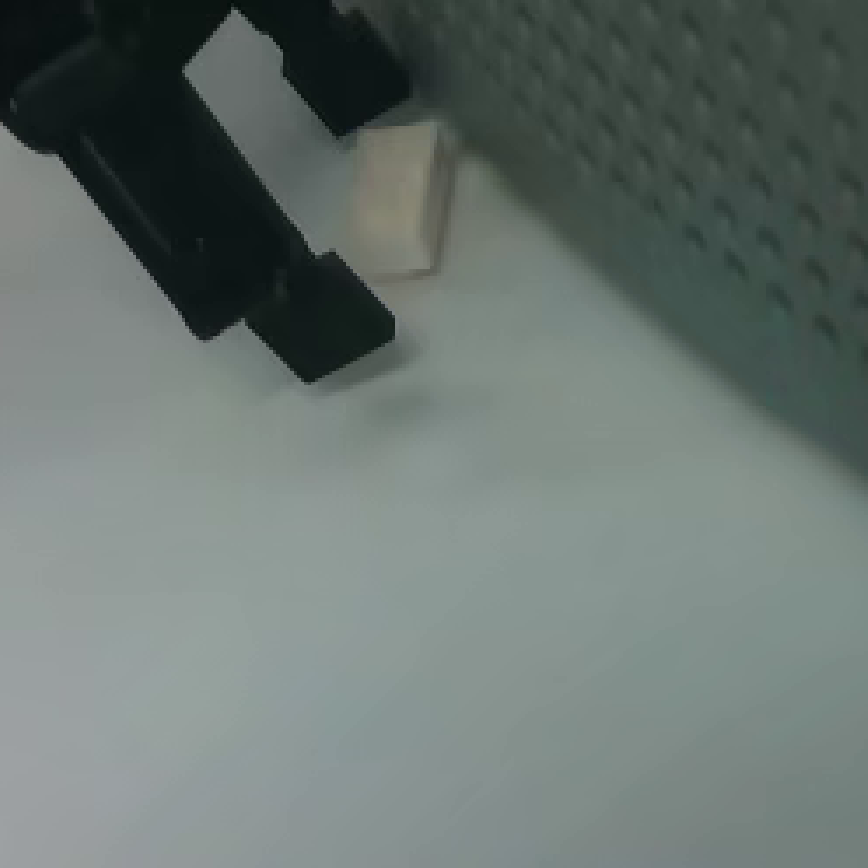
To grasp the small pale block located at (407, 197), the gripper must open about 1.9 cm.
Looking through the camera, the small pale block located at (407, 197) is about 38.9 cm away.
